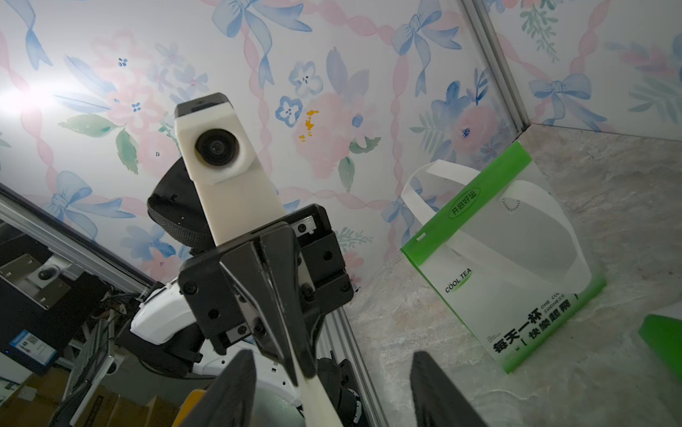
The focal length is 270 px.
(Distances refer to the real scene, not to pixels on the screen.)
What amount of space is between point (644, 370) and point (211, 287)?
1.705 ft

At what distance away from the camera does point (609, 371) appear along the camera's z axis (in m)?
0.373

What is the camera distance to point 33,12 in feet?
1.476

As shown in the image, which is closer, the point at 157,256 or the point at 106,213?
the point at 106,213

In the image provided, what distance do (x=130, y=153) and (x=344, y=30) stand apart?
516mm

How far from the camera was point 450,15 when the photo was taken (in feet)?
2.105

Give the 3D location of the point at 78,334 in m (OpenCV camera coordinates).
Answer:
(-0.561, 0.240, 0.584)

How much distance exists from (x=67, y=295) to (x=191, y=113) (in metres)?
0.730

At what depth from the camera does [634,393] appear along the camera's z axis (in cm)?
34.7

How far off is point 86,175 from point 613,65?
1047 millimetres

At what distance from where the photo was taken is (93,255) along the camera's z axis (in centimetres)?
61.7

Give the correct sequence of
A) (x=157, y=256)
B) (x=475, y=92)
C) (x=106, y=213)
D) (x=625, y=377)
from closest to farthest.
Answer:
(x=625, y=377), (x=106, y=213), (x=157, y=256), (x=475, y=92)

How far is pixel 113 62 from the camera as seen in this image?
0.502 meters

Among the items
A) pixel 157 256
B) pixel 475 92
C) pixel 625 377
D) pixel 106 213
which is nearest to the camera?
pixel 625 377

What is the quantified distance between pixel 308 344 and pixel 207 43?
60.6cm

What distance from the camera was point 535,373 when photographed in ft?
1.379

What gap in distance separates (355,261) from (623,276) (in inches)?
21.76

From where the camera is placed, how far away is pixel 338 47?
1.960 ft

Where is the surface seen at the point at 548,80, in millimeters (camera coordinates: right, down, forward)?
(480, -286, 630)

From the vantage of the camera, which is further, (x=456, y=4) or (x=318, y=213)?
(x=456, y=4)

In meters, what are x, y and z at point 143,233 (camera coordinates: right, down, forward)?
(-0.458, 0.041, 0.633)

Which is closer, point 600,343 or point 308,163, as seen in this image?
point 600,343

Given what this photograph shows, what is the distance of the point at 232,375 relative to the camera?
0.266ft
